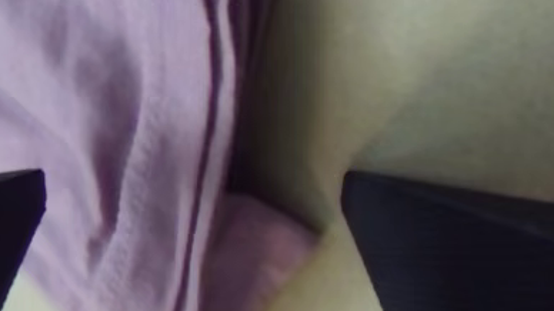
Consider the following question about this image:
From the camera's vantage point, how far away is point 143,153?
109 millimetres

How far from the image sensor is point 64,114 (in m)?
0.120

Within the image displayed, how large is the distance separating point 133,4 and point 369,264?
3.08 inches

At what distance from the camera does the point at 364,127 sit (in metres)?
0.116

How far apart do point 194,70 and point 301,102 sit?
0.111 feet

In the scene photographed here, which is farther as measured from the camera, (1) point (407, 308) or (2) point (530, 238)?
(1) point (407, 308)

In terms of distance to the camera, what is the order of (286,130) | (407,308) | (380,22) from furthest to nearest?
1. (286,130)
2. (380,22)
3. (407,308)

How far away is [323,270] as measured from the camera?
131mm

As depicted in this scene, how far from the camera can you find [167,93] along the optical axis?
10.4cm

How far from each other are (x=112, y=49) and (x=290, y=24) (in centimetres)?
4.5

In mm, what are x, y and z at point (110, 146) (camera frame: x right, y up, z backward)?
(-41, 2, -116)

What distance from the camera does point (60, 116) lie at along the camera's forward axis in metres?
0.121

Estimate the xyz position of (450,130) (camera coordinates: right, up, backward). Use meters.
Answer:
(0.039, 0.004, -0.106)

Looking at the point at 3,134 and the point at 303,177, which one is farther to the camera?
the point at 3,134

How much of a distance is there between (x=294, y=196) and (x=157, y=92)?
47mm

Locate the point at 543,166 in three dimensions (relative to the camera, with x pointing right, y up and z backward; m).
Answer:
(0.058, -0.005, -0.096)

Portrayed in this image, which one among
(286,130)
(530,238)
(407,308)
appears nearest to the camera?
(530,238)

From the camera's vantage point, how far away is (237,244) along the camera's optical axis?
119 mm

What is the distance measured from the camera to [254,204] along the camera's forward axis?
0.127 m

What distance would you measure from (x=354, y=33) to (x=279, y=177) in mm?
44

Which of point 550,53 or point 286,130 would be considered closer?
point 550,53

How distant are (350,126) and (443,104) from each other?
0.078 ft

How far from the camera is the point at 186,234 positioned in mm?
110
